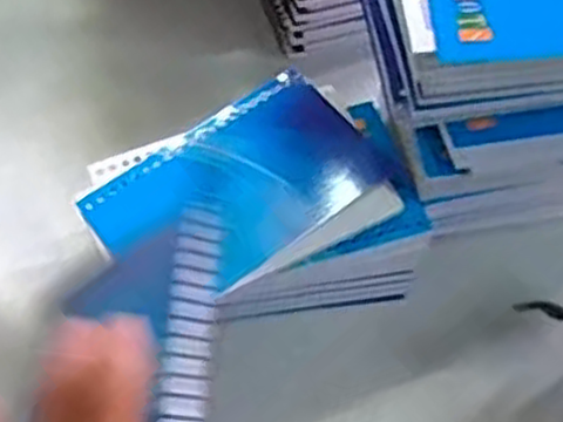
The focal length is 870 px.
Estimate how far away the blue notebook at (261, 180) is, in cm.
40.0
